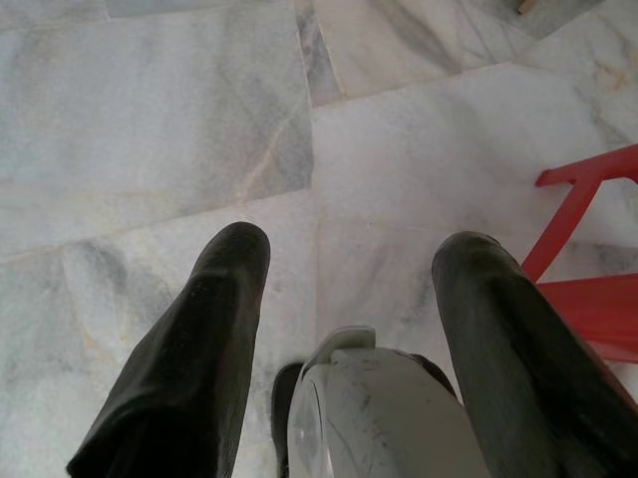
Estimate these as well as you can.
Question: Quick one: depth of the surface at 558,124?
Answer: 72.6 cm

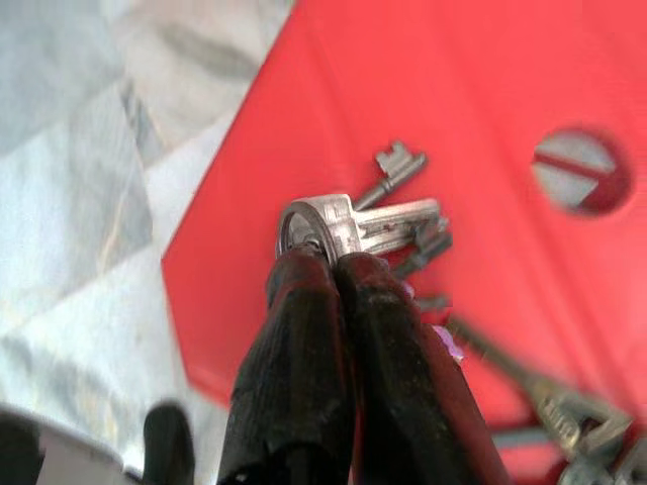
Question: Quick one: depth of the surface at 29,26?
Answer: 85.7 cm

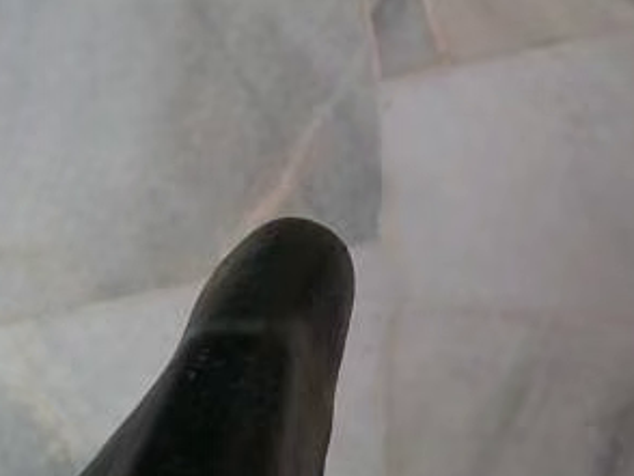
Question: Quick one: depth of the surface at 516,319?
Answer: 63.9 cm

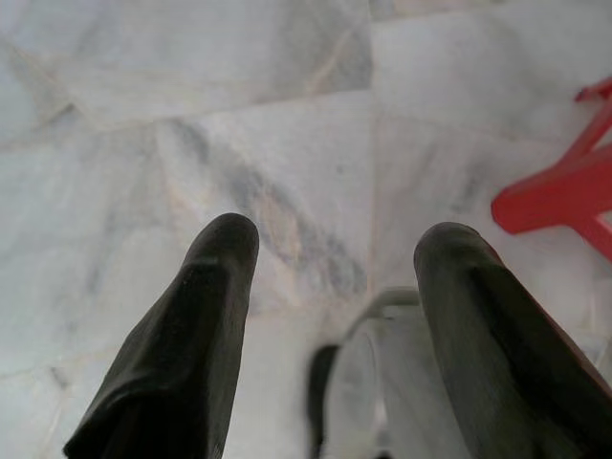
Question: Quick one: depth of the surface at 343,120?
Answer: 64.2 cm

